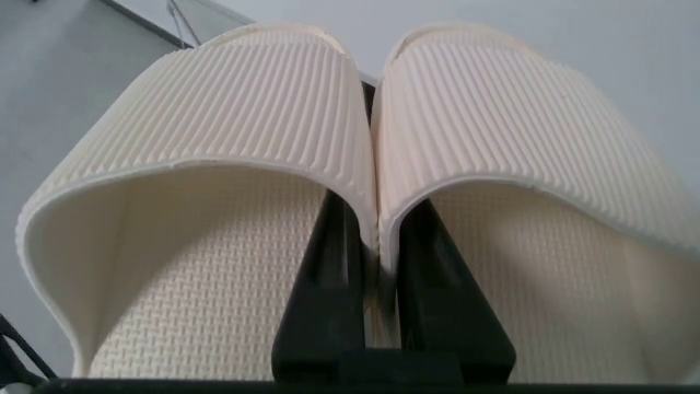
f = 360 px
From where this photo was taken, how far away is point (76, 20)? About 171 cm.
What's the distance between point (97, 95) and point (89, 49)? About 28 cm.
Find the depth of point (100, 77). About 157 cm.
depth of point (89, 49) About 163 cm.
Straight-line distance, point (63, 19) to point (100, 77)? About 46 cm.
